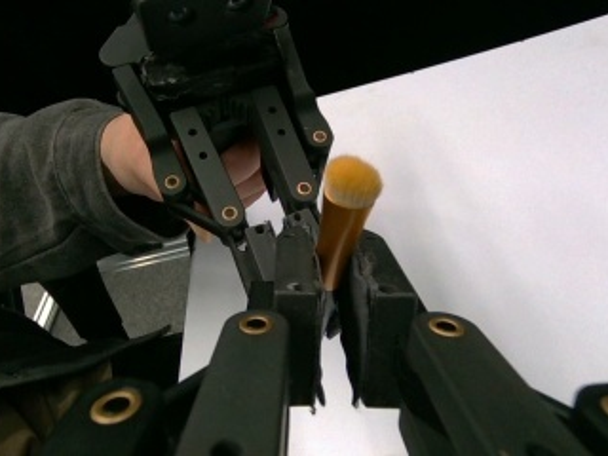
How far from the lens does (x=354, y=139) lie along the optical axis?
0.421 metres

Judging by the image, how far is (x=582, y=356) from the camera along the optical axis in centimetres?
22.9

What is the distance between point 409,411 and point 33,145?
28.8 centimetres

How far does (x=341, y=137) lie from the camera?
428 mm

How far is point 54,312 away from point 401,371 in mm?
1221

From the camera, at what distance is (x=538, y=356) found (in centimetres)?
23.4

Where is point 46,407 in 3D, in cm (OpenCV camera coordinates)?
(-22.4, 15.7, 34.7)

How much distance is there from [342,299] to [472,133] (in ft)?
1.115

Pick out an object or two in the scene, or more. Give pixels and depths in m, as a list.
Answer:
- makeup brush [344, 219]: 0.079 m

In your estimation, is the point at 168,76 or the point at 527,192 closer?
the point at 168,76

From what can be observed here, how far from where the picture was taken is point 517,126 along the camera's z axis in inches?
14.83

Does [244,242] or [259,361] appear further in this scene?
[244,242]

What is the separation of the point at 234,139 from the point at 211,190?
0.130 feet

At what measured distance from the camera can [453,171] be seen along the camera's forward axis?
1.164 ft

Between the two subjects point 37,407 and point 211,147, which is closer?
point 211,147

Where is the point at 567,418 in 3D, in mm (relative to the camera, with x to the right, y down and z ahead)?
(36, 27, 59)

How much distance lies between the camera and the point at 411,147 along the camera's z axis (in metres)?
0.390

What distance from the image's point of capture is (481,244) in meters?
0.296
